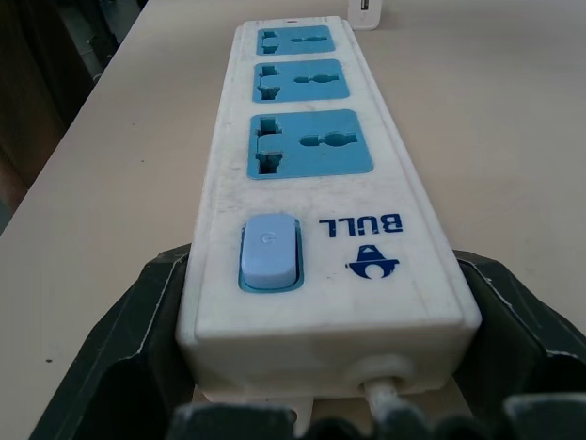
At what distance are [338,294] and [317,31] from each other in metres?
0.147

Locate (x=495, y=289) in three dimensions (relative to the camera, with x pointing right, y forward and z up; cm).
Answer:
(3.7, 6.9, -1.3)

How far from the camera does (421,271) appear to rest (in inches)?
2.82

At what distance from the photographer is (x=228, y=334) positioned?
0.065 meters

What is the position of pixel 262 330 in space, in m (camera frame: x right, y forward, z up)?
(-0.005, 0.066, -0.020)

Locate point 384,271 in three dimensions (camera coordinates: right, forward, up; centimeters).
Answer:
(1.8, 7.2, -1.0)

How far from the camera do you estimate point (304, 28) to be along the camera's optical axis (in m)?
0.178

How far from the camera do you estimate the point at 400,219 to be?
0.267ft

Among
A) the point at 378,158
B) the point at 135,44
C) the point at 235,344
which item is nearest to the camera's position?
the point at 235,344

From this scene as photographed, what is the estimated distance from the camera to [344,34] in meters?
0.173

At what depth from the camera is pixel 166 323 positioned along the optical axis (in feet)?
0.210

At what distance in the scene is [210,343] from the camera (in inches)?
2.54

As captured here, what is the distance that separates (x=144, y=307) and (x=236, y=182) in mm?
41

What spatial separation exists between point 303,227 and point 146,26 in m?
0.343

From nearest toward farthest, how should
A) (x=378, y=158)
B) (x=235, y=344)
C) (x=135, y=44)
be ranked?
(x=235, y=344) < (x=378, y=158) < (x=135, y=44)

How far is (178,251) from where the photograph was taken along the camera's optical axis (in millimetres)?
82

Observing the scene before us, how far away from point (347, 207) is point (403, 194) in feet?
0.048

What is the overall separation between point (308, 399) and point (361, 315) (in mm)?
25

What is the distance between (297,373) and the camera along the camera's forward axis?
7.0cm

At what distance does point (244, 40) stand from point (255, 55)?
20 mm

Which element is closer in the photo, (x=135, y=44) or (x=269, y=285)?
(x=269, y=285)

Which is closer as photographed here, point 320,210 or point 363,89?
point 320,210
